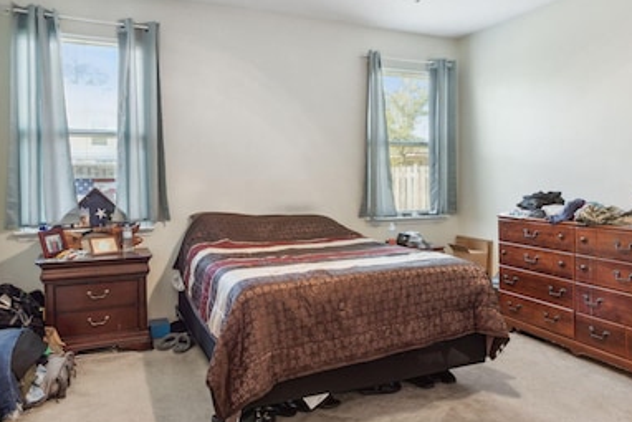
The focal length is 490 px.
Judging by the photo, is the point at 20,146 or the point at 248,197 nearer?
the point at 20,146

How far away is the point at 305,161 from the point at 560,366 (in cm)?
269

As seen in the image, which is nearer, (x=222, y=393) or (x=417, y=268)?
(x=222, y=393)

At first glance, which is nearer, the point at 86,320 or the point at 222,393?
the point at 222,393

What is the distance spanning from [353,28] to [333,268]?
293 centimetres

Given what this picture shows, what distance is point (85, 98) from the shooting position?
3.99 meters

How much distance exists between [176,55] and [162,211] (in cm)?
134

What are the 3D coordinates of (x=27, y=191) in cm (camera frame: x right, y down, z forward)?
(-215, -16, 377)

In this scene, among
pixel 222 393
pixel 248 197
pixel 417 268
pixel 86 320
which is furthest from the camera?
pixel 248 197

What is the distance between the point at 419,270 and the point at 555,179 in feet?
7.01

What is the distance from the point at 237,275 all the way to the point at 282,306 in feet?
1.33

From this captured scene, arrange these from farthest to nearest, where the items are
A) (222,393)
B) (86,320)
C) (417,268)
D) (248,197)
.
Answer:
(248,197) > (86,320) > (417,268) > (222,393)

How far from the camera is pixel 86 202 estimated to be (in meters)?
3.95

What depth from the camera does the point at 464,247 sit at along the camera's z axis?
5.11 metres

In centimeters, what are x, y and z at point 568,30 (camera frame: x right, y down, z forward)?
(215, -154, 394)

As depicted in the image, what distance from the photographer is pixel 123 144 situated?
401 cm

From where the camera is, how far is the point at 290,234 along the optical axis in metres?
4.35

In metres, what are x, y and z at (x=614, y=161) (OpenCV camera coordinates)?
(2.32, -0.39, 3.67)

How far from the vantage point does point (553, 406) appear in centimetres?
275

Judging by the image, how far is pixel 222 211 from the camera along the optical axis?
4.44 metres

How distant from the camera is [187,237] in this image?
4.16 metres

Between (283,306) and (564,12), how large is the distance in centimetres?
348

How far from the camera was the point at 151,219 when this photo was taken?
4140mm
